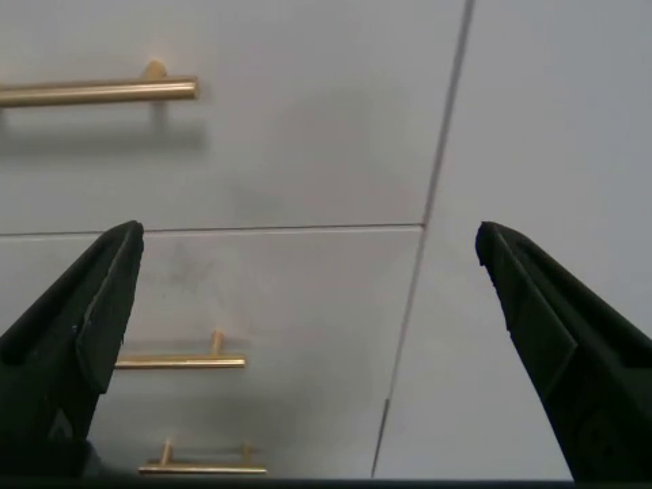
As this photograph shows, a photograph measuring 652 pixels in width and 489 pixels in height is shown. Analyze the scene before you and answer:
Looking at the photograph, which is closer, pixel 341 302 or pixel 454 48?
pixel 454 48

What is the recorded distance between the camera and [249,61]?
0.24 m

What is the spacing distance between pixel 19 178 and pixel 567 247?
1.339 feet

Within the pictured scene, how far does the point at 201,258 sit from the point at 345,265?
0.372 ft

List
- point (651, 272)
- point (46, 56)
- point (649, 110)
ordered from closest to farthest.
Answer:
point (46, 56) < point (649, 110) < point (651, 272)

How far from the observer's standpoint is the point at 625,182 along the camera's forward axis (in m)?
0.34

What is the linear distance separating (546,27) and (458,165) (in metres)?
0.09

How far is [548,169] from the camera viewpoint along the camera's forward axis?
32.1 cm

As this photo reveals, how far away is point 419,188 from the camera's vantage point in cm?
31.7

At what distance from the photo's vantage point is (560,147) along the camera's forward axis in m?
0.31

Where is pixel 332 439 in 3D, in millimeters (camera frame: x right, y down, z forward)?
(6, 252, 578)

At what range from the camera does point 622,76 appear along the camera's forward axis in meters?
0.28

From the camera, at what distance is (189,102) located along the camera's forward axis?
25.0 centimetres

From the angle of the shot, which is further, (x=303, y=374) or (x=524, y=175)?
(x=303, y=374)

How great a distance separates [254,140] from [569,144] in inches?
8.16

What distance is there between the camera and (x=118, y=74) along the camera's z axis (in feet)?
0.76

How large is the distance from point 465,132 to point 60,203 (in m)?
0.27

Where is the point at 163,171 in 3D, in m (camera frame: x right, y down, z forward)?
(-0.105, -0.047, 0.278)

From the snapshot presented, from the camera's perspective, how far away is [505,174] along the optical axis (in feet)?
1.05

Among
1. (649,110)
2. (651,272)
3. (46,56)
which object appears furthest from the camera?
(651,272)

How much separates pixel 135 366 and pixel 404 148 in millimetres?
291

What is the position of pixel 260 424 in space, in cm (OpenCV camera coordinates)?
(-8.2, 22.1, 53.9)
